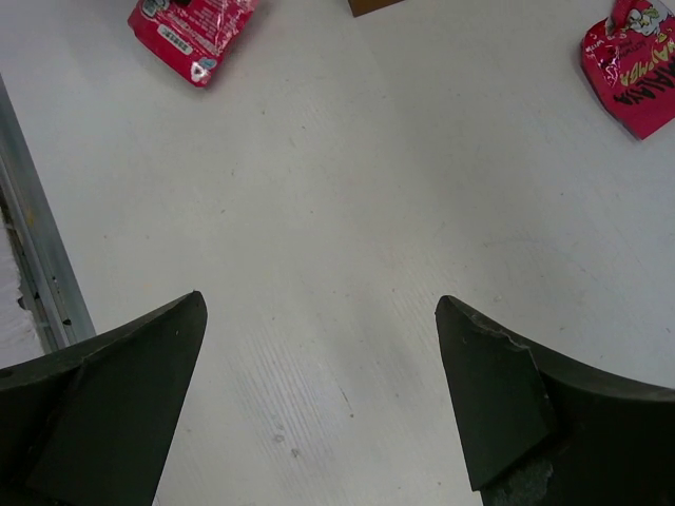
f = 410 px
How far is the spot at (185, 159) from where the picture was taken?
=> 34.3 cm
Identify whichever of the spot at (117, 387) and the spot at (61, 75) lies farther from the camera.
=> The spot at (61, 75)
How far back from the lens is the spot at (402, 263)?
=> 30.6 cm
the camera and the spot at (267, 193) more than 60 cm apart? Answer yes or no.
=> No
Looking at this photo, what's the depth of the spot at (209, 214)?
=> 33.1 cm
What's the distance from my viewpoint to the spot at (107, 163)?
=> 35.1 cm
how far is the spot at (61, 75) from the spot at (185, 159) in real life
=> 15.4 cm
